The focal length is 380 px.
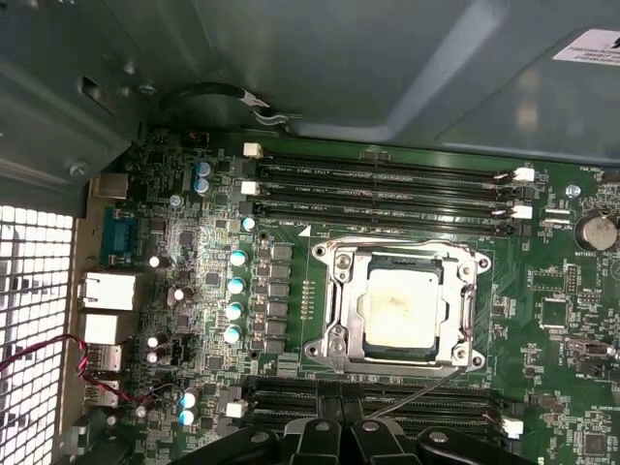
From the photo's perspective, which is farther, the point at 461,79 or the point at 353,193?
the point at 353,193

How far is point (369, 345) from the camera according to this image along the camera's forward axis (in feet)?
0.69

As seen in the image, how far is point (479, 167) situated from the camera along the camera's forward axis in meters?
0.22

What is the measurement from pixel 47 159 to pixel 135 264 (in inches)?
3.56

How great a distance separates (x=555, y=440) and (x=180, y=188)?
25.9 cm

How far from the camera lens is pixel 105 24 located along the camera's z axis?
0.12m

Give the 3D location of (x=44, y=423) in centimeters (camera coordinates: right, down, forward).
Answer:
(-11.4, 8.0, 16.3)

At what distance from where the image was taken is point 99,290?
180mm

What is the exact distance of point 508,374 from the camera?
0.718 ft

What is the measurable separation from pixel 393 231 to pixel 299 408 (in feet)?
0.36

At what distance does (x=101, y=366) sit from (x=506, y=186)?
9.34 inches

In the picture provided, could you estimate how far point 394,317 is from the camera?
209 millimetres

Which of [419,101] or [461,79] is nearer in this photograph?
[461,79]

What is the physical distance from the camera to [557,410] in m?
0.22

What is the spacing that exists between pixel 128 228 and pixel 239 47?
11.9cm

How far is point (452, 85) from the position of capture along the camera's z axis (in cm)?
14.4

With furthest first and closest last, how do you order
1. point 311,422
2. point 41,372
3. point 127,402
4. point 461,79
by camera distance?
1. point 127,402
2. point 41,372
3. point 461,79
4. point 311,422

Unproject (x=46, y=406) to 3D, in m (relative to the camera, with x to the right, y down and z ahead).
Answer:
(-0.114, 0.073, 0.163)

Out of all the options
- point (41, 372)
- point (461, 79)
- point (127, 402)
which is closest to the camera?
point (461, 79)

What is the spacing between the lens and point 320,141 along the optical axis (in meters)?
0.22

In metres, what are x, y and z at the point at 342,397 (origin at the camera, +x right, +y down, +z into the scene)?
(0.011, 0.056, 0.133)

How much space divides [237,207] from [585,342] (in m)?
0.21

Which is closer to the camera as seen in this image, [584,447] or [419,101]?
[419,101]
